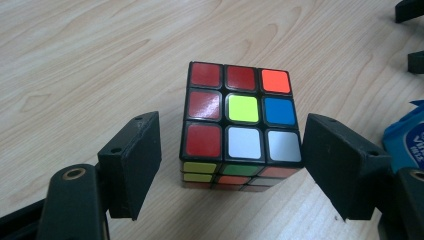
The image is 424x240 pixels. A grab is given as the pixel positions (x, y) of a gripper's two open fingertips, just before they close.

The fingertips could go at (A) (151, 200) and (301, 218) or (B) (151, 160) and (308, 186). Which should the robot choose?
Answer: B

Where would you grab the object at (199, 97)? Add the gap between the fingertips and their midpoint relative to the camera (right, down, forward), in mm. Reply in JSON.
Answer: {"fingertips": [[153, 150], [307, 170]], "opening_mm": 89, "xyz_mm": [11, 23, 124]}

